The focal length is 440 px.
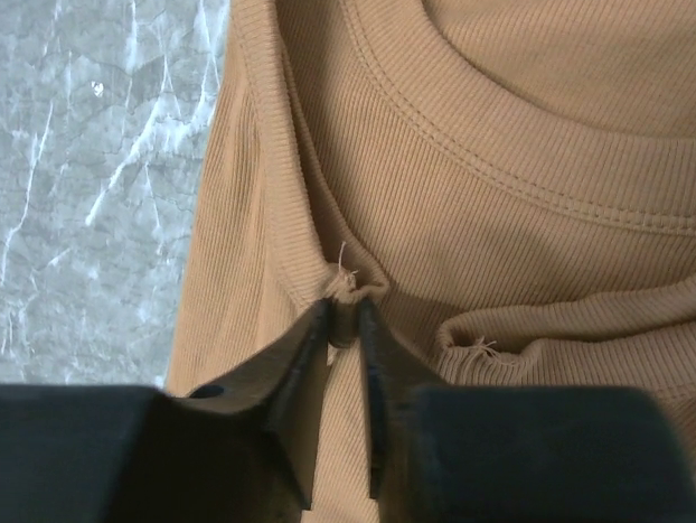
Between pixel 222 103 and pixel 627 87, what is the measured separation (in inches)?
4.89

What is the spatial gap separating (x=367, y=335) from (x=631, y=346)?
0.070 m

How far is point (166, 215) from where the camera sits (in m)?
0.193

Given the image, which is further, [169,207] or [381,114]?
[169,207]

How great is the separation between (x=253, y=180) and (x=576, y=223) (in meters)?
0.106

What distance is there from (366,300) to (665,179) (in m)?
0.087

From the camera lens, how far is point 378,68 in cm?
12.6

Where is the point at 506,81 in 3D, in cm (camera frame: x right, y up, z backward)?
(4.3, 4.8, -11.6)

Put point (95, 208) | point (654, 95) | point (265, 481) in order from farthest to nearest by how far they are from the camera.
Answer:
point (95, 208) > point (654, 95) > point (265, 481)

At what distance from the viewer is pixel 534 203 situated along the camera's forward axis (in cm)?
11.8

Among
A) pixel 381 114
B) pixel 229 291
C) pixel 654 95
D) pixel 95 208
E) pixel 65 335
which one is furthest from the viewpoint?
pixel 65 335

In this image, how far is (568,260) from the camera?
0.391 feet

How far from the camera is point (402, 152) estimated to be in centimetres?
13.0

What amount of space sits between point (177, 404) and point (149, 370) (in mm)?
213

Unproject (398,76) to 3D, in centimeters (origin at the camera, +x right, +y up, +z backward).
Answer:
(1.5, 5.3, -12.4)

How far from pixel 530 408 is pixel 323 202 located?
11.6 cm

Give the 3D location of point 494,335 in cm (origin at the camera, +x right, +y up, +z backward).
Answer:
(4.4, -2.2, -13.1)

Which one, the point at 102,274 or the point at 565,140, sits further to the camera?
the point at 102,274

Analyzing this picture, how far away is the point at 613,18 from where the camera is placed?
10.0 centimetres

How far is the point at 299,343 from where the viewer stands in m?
0.106

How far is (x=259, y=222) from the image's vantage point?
0.162m

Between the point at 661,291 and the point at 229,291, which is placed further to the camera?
the point at 229,291

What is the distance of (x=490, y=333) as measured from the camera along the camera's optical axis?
131 mm
